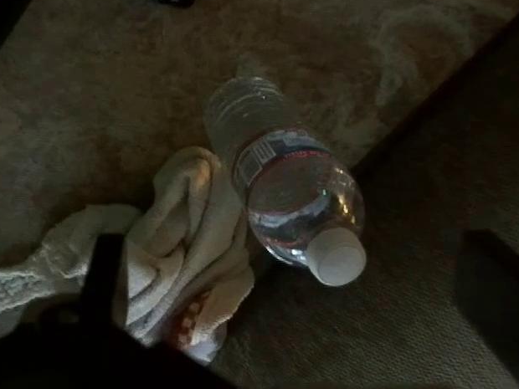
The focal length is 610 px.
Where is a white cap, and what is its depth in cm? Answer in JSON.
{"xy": [333, 253], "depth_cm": 29.9}
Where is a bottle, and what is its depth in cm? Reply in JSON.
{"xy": [296, 187], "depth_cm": 33.0}
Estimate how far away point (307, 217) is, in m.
0.319
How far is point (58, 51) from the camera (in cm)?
42.3
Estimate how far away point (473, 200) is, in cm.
42.5
